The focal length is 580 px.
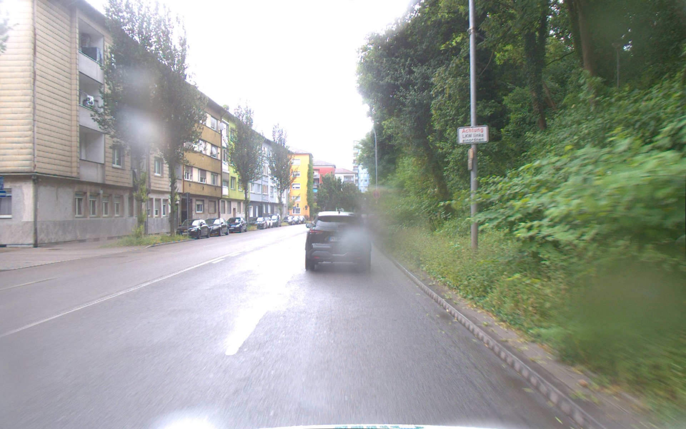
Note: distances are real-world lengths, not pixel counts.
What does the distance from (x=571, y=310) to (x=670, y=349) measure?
5.40 ft

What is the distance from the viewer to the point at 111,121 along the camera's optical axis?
30.9 metres

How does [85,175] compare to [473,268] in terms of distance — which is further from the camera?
[85,175]

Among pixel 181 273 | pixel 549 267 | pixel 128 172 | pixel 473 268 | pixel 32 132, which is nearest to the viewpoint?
pixel 549 267

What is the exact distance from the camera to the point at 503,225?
840cm

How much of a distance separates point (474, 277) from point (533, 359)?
399 centimetres

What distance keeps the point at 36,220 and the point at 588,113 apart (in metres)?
25.5

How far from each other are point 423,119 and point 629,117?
13.5 metres

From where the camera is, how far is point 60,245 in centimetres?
3075

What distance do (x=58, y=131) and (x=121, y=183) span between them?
8164 mm

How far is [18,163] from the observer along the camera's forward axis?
28.2 metres

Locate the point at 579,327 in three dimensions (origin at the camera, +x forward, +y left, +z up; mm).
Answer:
(5054, -2023, -970)

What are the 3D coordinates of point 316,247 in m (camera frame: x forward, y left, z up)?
(14.92, 0.83, -0.91)

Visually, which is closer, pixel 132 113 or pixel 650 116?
pixel 650 116

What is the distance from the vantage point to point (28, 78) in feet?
92.8

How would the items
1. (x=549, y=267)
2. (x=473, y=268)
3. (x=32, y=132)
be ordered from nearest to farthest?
1. (x=549, y=267)
2. (x=473, y=268)
3. (x=32, y=132)

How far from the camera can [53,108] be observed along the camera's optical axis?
99.0ft

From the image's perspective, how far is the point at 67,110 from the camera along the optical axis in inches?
1248

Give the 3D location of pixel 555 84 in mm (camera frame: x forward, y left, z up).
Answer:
(48771, -17466, 10170)

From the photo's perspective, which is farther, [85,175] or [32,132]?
[85,175]

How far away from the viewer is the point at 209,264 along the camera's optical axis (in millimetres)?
18019

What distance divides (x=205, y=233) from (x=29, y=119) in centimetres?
1696

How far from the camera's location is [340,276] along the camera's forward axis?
48.3ft
